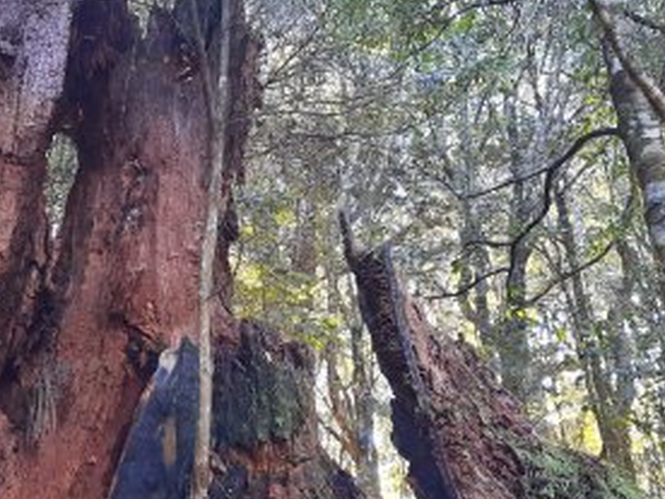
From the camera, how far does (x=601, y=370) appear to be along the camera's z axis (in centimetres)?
1071

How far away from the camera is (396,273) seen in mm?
4440

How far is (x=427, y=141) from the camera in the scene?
12.2 metres

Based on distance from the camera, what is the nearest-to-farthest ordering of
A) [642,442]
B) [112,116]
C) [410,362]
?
[410,362] → [112,116] → [642,442]

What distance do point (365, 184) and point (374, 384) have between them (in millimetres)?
3945

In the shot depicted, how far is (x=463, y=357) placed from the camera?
185 inches

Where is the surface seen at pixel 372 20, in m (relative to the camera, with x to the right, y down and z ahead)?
(0.38, -2.33, 8.13)

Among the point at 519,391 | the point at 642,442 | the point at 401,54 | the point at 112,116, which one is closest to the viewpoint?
the point at 112,116

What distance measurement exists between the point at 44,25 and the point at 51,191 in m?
4.48

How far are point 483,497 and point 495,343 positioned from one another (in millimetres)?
7047

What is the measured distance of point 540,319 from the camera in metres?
12.7

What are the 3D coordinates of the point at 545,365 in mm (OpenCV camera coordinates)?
(3130, 1730, 12258)

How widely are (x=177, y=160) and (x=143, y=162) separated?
23 cm

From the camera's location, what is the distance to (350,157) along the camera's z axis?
1152 cm

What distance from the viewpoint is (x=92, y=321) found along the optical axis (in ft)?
15.2

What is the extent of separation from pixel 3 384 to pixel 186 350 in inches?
44.5

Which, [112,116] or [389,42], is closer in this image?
[112,116]

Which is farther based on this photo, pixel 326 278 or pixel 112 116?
pixel 326 278

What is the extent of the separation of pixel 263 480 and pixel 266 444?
0.64 feet

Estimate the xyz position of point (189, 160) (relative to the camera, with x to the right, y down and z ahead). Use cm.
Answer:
(-97, -60, 518)

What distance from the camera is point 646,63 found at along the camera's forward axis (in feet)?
29.7

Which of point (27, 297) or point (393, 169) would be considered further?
point (393, 169)

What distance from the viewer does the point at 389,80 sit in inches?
374
